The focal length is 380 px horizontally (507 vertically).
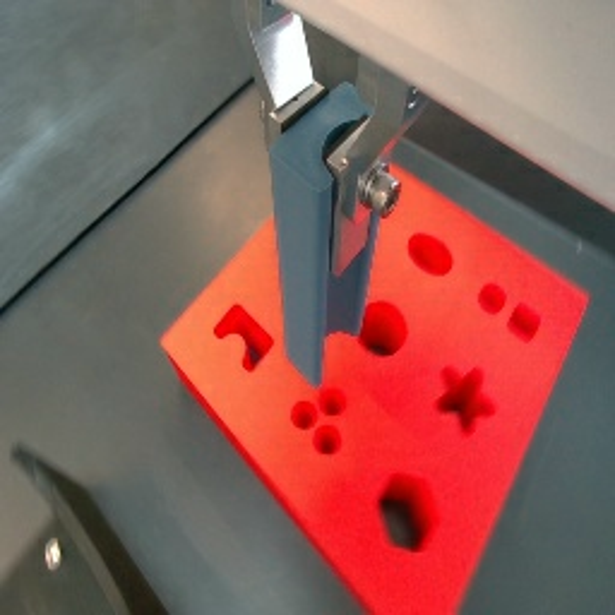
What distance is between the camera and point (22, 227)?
362 millimetres

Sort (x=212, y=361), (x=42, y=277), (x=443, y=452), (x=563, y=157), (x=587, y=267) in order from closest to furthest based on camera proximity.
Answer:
(x=563, y=157) → (x=443, y=452) → (x=212, y=361) → (x=587, y=267) → (x=42, y=277)

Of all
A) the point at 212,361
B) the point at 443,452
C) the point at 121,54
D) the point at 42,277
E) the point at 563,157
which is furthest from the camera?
the point at 121,54

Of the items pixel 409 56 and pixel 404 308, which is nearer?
pixel 409 56

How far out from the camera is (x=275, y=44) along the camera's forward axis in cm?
11.7

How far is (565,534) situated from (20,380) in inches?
17.28

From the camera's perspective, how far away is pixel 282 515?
270mm

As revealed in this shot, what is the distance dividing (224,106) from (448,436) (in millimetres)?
395

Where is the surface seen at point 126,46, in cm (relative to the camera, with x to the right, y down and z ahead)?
(-19.4, -21.7, 41.2)

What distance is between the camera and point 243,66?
485 mm

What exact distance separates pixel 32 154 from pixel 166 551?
315mm

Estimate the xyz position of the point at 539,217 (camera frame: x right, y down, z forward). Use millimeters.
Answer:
(240, -68, 374)

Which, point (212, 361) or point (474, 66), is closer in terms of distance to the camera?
point (474, 66)

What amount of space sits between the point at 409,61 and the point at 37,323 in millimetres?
389

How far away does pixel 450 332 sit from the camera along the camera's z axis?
27.0 centimetres

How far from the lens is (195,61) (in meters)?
0.452

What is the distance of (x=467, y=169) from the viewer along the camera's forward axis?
0.402 meters

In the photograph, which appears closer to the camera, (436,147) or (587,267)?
(587,267)

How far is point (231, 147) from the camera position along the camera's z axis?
0.441 m

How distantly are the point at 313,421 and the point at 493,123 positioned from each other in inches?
8.26

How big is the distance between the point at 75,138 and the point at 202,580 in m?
0.345

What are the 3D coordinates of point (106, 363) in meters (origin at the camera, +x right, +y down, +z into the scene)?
(-0.171, 0.037, 0.328)

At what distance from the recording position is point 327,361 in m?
0.265
